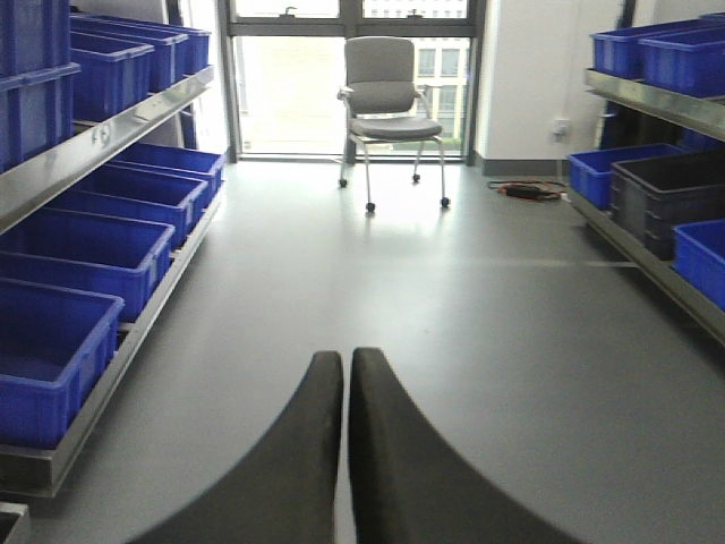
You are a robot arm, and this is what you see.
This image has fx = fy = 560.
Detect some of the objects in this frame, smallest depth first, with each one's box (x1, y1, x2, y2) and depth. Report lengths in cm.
blue plastic bin: [0, 62, 80, 172]; 103.5 cm
metal shelf rack: [0, 66, 222, 498]; 104.4 cm
blue plastic bin: [71, 32, 153, 121]; 137.4 cm
blue plastic bin: [0, 279, 123, 449]; 138.6 cm
metal shelf rack: [569, 70, 725, 345]; 169.8 cm
blue plastic bin: [673, 219, 725, 309]; 170.4 cm
blue plastic bin: [640, 27, 725, 97]; 177.2 cm
blue plastic bin: [71, 17, 188, 92]; 179.3 cm
blue plastic bin: [0, 209, 173, 321]; 180.9 cm
blue plastic bin: [46, 189, 186, 248]; 194.5 cm
black plastic bin: [611, 151, 725, 260]; 197.0 cm
blue plastic bin: [84, 14, 211, 74]; 217.8 cm
blue plastic bin: [75, 164, 207, 247]; 226.5 cm
blue plastic bin: [590, 19, 722, 79]; 228.2 cm
blue plastic bin: [569, 144, 684, 210]; 248.7 cm
blue plastic bin: [110, 143, 225, 206]; 257.9 cm
gray office chair: [338, 36, 450, 212]; 333.7 cm

